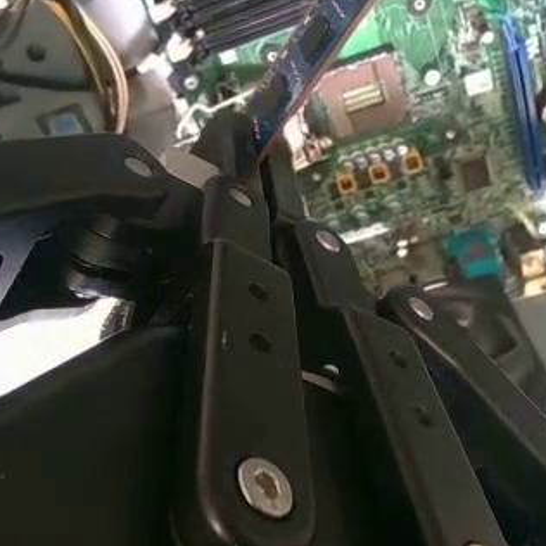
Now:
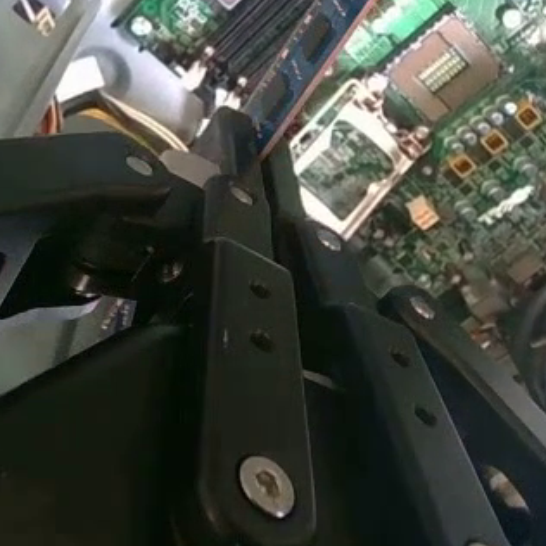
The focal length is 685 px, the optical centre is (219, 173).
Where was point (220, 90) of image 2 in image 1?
[176, 33]
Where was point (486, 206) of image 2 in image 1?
[349, 226]
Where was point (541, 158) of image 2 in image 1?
[407, 202]
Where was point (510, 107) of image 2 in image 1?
[402, 150]
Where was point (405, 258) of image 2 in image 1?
hidden
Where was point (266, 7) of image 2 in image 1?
out of view
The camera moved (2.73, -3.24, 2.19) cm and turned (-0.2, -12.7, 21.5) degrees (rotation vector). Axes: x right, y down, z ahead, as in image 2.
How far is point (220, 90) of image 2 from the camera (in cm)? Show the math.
In image 1: (176, 33)
Lens distortion: small
With the camera's turn undone = (176, 33) rotated by (0.2, 12.7, -21.5) degrees = (276, 28)
Shift in y = 28 - 90 = -62 px
Pixels from centre = 28 - 173 = -145 px
Depth = (focal length * move down - pixels from centre * move ahead) / shift = (685 * (-3.24) - (-145) * 2.19) / (-62) = (-2219.4 - (-317.55)) / (-62) = -1901.85 / (-62) = 30.7 cm
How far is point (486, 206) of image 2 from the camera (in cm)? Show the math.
In image 1: (349, 226)
Lens distortion: small
With the camera's turn undone = (349, 226) rotated by (0.2, 12.7, -21.5) degrees = (523, 143)
Shift in y = 143 - 206 = -63 px
Pixels from centre = 143 - 173 = -30 px
Depth = (focal length * move down - pixels from centre * move ahead) / shift = (685 * (-3.24) - (-30) * 2.19) / (-63) = (-2219.4 - (-65.7)) / (-63) = -2153.7 / (-63) = 34.2 cm
